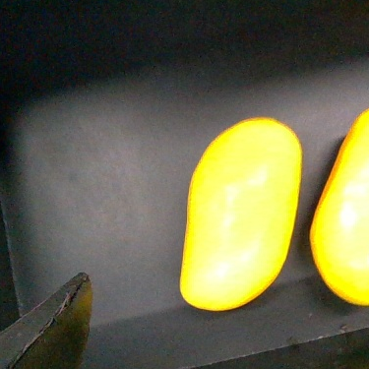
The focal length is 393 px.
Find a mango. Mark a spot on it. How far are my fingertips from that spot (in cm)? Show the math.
Where the fingertips would meet: pixel (250, 290), depth: about 10.0 cm
Mango: pixel (243, 212), depth: about 18.1 cm
Ahead = object depth - fingertip depth = 18.1 - 10.0 = 8.1 cm
Right of the fingertips: about 0.3 cm
Down from the fingertips: about -1.8 cm
Straight-line distance = sqrt(ahead^2 + right^2 + down^2) = sqrt(8.1^2 + 0.3^2 + (-1.8)^2) = 8.3 cm
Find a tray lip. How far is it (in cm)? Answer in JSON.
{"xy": [299, 350], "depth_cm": 19.7}
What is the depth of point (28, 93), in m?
0.228
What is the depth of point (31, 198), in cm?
22.2
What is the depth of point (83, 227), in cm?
22.0
